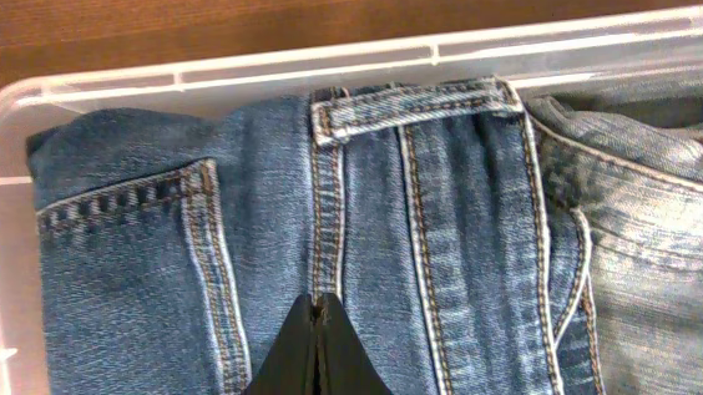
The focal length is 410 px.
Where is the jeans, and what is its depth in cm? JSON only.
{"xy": [354, 193], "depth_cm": 12.9}
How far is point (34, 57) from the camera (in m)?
0.269
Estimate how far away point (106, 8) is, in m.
0.268
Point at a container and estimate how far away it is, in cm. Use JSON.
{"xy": [585, 54], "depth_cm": 13.7}
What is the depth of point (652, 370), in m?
0.164
